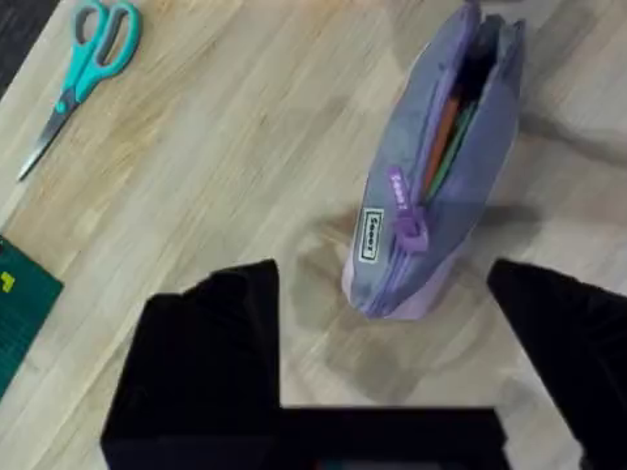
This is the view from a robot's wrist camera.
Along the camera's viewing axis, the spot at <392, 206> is thirty-one centimetres out.
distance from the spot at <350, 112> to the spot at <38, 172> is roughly thirty-two centimetres
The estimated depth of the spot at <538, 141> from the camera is thirty-eight centimetres.
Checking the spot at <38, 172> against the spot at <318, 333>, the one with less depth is the spot at <318, 333>.
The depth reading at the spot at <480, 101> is twenty-nine centimetres.
